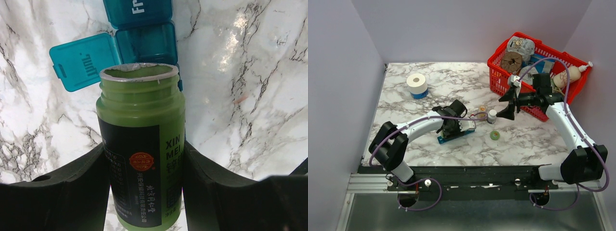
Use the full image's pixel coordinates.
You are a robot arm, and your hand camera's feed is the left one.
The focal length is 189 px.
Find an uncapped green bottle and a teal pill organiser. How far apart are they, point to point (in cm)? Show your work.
Uncapped green bottle: pixel (142, 134), depth ≈ 8.9 cm
Teal pill organiser: pixel (144, 43), depth ≈ 12.3 cm
Difference in the image plane ≈ 5.7 cm
Depth difference = 12.3 − 8.9 = 3.4 cm
Total distance = √(difference in the image plane² + depth difference²) = √(5.7² + 3.4²) = 6.6 cm
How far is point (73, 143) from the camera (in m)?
0.220
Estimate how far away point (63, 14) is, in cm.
13.7
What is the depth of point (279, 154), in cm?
18.8
